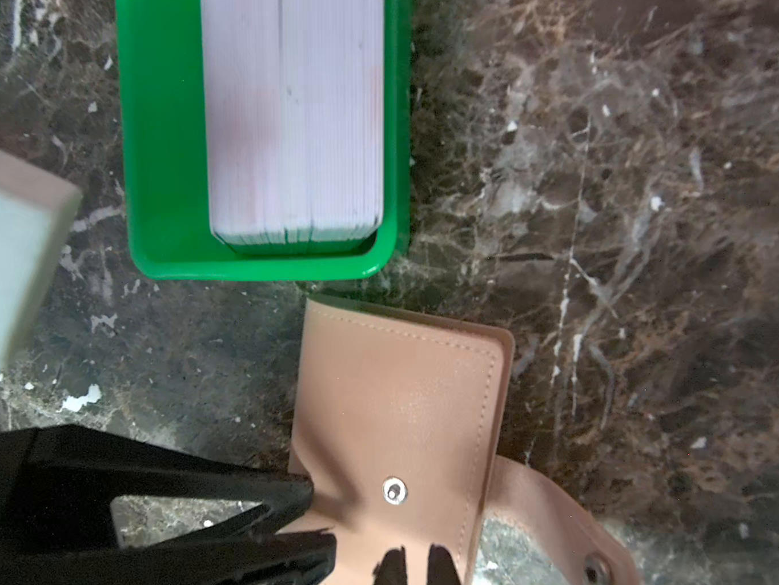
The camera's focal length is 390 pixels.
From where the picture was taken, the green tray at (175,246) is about 130 millimeters away.
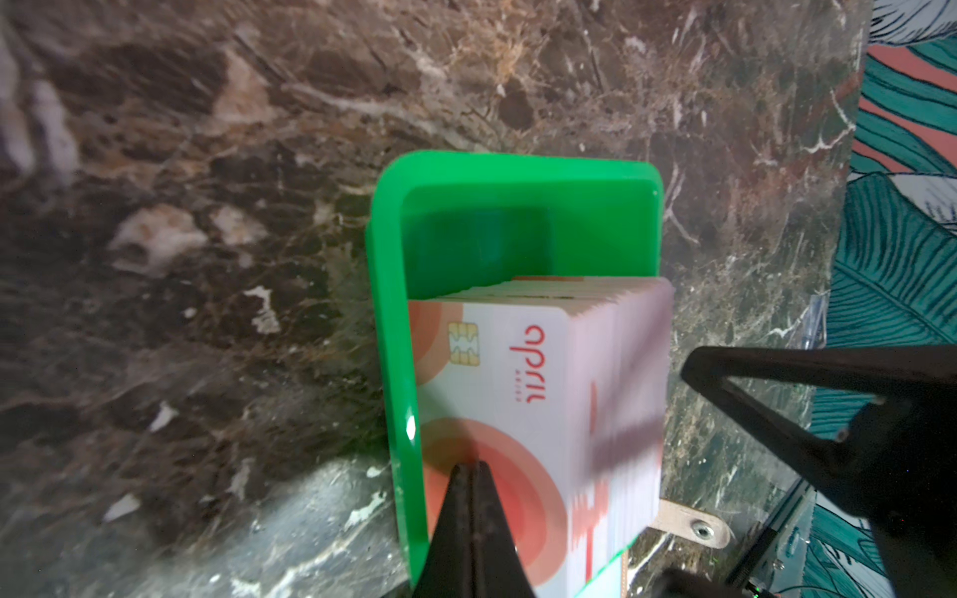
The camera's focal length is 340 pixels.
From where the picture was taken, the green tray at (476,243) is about 119 millimeters away.
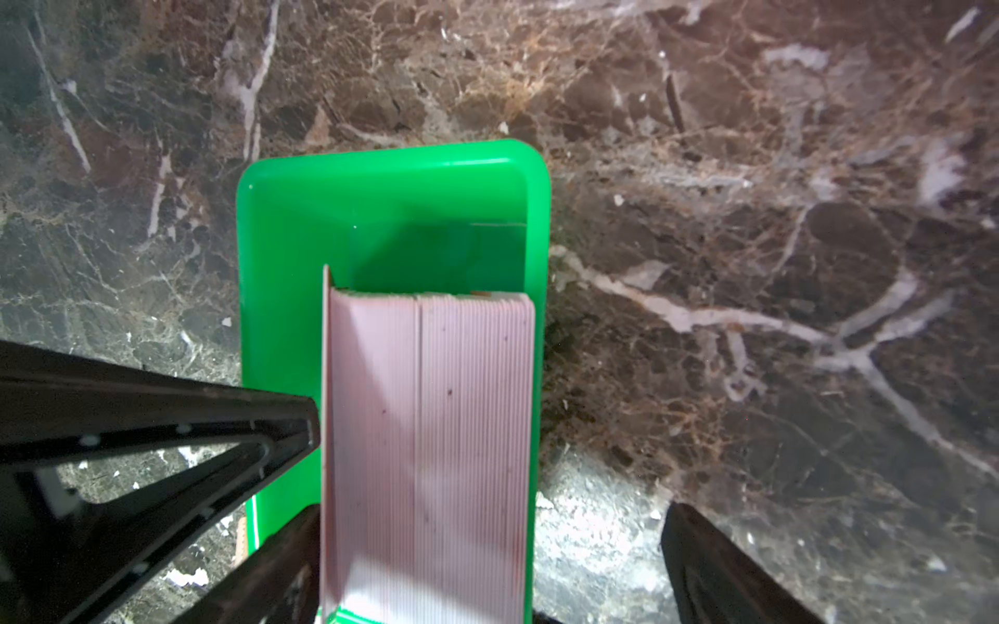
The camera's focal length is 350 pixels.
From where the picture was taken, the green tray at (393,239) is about 135 millimeters away.
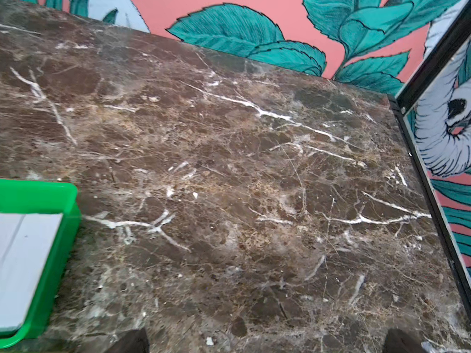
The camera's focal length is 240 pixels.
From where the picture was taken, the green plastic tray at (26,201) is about 226 millimeters away.
